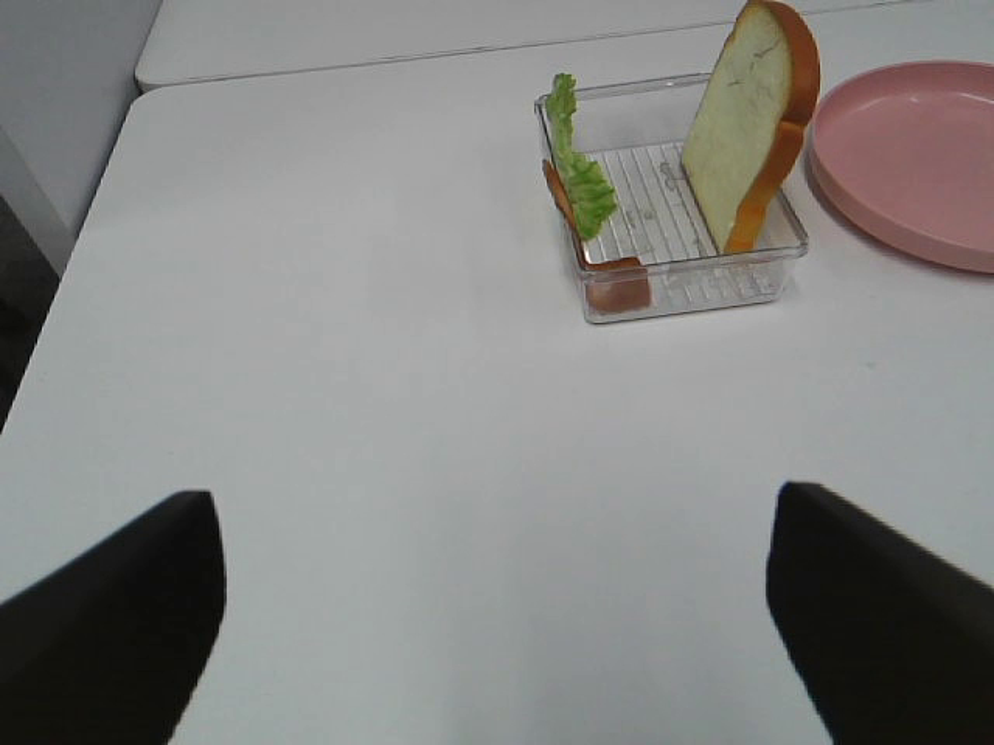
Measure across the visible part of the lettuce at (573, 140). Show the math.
True size ~ 10.4 cm
Edge pixels: (554, 80), (601, 228)
Size in the image = sqrt((601 - 554)**2 + (228 - 80)**2) = 155 px
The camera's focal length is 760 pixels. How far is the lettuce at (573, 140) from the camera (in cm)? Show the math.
Depth = focal length * true size / size in the image = 760 * 10.4 / 155 = 51.0 cm
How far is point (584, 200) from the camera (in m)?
0.499
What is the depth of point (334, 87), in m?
0.673
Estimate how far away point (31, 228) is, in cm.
56.0
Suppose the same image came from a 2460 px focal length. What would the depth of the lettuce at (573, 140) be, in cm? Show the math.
Depth = focal length * true size / size in the image = 2460 * 10.4 / 155 = 165.1 cm
